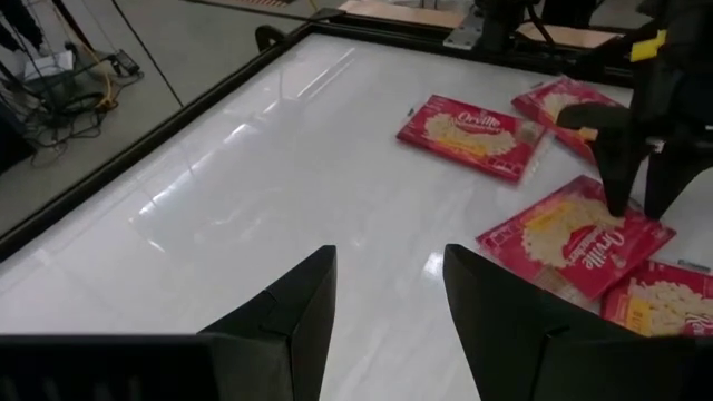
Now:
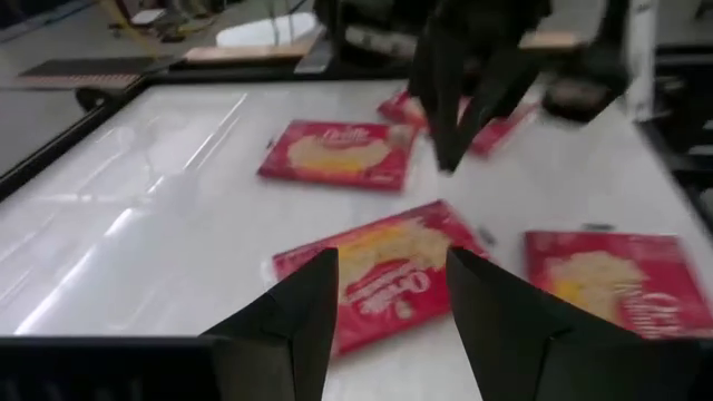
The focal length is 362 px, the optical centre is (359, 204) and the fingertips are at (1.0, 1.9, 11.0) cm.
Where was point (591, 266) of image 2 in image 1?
[671, 295]
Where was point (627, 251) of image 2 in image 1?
[709, 291]
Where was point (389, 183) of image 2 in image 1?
[509, 174]
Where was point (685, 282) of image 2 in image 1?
out of view
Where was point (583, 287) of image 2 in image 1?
[655, 309]
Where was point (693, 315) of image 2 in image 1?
out of view
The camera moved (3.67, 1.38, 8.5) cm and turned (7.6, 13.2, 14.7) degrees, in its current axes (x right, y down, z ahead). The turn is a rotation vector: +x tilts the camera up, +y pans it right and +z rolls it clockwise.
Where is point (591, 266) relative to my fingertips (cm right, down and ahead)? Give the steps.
Match in image 1: (671, 295)
Lens distortion: small, but the point shifts too little to triangulate reliably
Depth by eye ~ 26.2 cm
Right of the camera ~ 17.0 cm
Down from the camera ~ 4.6 cm
Offset = (right, down, depth) - fingertips = (17.0, 4.6, 26.2) - (1.0, 1.9, 11.0) = (16.0, 2.7, 15.2) cm
Would the fingertips close on that exact spot? no
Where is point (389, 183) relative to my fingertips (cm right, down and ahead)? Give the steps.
Match in image 1: (509, 174)
Lens distortion: small
Corrected for the turn = (509, 174) rotated by (-7.6, -13.2, -14.7) degrees = (413, 198)
Disparity in x = 413 - 389 = 24 px
Pixels from centre = 413 - 359 = 54 px
Depth = (focal length * move right - pixels from centre * move ahead) / disparity = (362 * 3.67 - 54 * 8.5) / 24 = (1328.54 - 459) / 24 = 869.54 / 24 = 36.2 cm
Right of the camera = (x - centre x) * depth / focal length = (389 - 359) * 36.2 / 362 = 3.0 cm
Down from the camera = (y - centre y) * depth / focal length = (183 - 204) * 36.2 / 362 = -2.1 cm
Offset = (right, down, depth) - fingertips = (3.0, -2.1, 36.2) - (1.0, 1.9, 11.0) = (2.0, -4.0, 25.2) cm
Would the fingertips close on that exact spot? no
